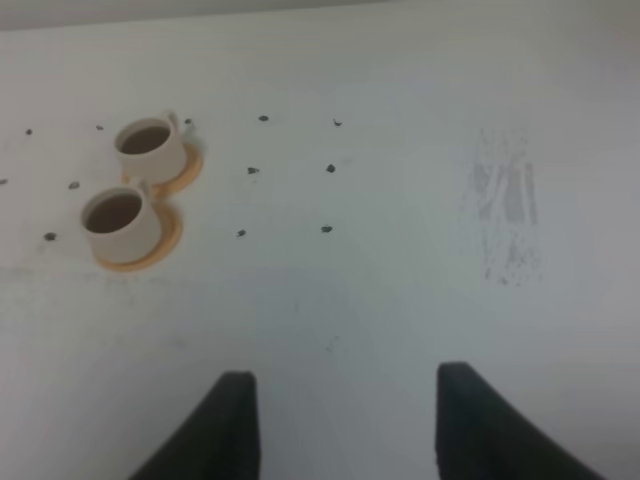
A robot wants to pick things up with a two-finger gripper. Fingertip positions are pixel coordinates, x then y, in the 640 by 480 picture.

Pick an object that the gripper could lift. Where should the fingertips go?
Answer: [[90, 262], [162, 188]]

